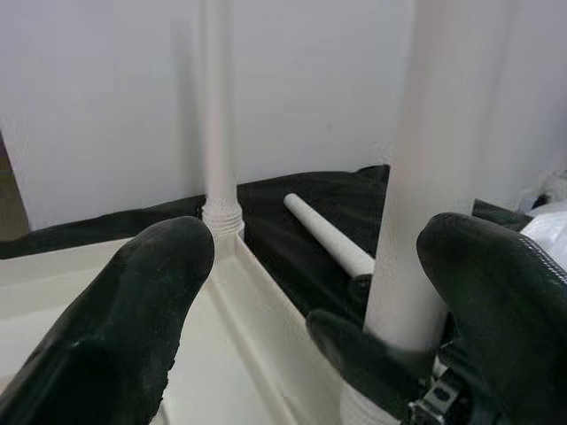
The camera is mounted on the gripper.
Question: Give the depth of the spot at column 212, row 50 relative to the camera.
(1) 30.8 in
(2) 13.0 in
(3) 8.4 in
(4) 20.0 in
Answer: (2)

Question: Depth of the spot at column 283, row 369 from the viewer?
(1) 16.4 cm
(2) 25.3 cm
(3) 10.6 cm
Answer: (2)

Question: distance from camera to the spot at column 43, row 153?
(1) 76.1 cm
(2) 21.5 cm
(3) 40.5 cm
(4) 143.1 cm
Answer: (3)

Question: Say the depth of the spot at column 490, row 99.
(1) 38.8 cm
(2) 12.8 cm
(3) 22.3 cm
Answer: (2)

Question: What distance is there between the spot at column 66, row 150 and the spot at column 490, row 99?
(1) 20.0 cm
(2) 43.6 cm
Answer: (2)

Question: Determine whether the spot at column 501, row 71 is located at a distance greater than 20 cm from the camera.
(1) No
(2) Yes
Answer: (1)

